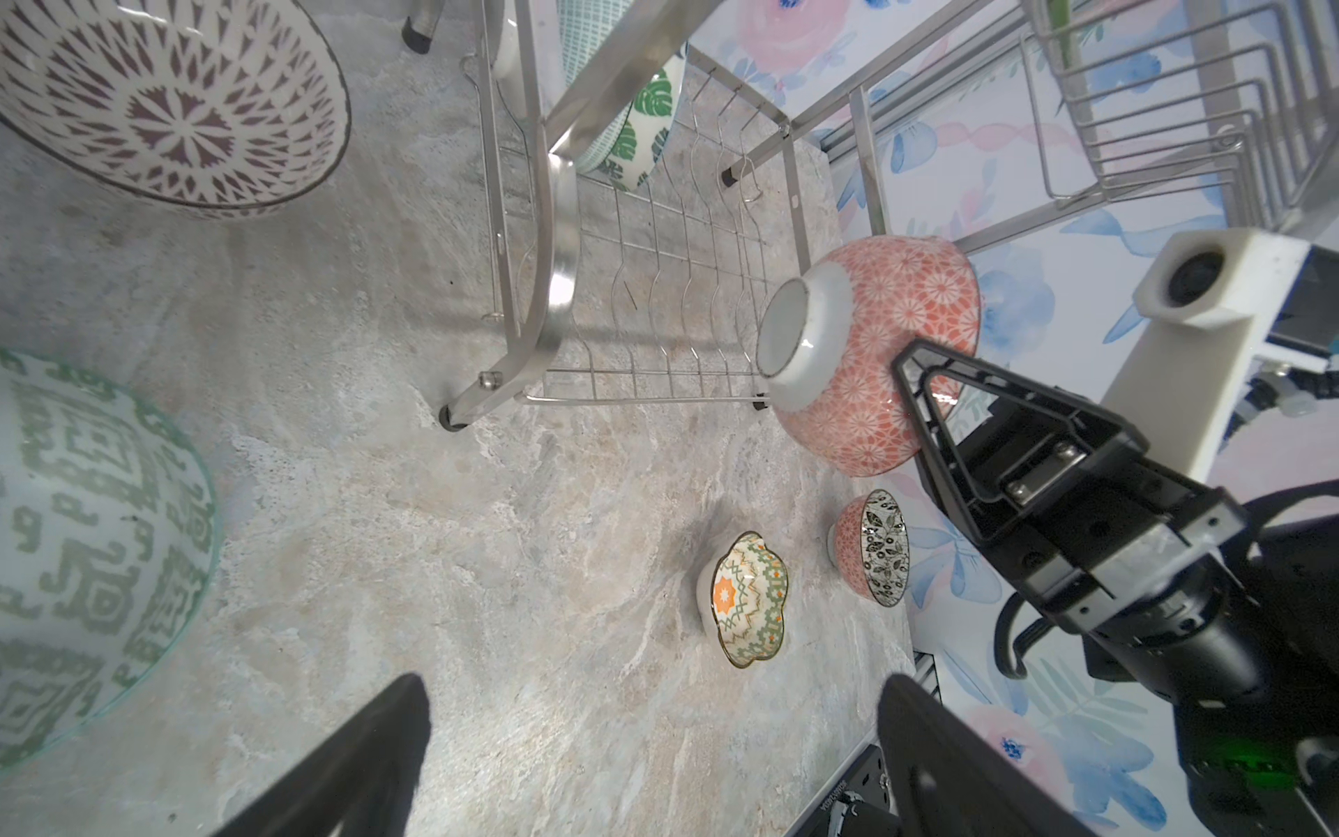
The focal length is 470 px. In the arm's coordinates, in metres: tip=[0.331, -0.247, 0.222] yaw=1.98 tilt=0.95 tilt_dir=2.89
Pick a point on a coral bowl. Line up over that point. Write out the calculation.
Coral bowl: at (884, 347)
Going straight down, the gripper lands at: (396, 607)
Offset right in the image ≈ 0.124 m
Offset up in the image ≈ 0.102 m
Image right, in the arm's axes = (cos(yaw), sin(yaw)) = (cos(1.98), sin(1.98)) = (-0.398, 0.917)
Image up, in the arm's axes = (-sin(yaw), cos(yaw)) = (-0.917, -0.398)
Move = offset right · image right + offset up · image up = 0.124 · (-0.398, 0.917) + 0.102 · (-0.917, -0.398) = (-0.143, 0.073) m
Goal = tip + move = (0.331, -0.247) + (-0.143, 0.073) = (0.188, -0.174) m
Distance to move = √((-0.143)² + 0.073²) = 0.161 m
Lined up before moving (within 0.02 m)? 0.161 ≥ 0.02, so no
